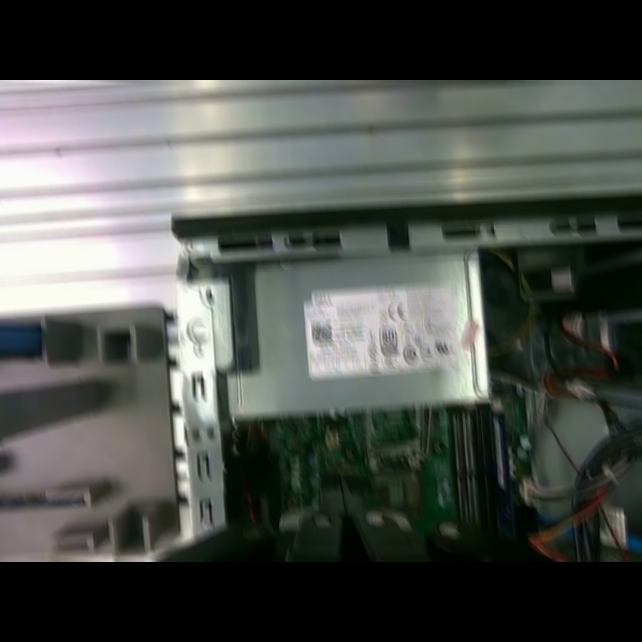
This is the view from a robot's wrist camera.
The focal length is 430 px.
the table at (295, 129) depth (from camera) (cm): 38.9
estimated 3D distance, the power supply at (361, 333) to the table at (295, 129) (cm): 25.1
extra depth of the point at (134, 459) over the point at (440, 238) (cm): 14.3
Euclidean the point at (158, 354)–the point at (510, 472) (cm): 30.7
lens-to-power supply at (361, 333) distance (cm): 22.0
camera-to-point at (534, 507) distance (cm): 34.0
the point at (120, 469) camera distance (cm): 35.8
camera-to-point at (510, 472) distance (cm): 33.8
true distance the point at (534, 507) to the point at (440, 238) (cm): 25.5
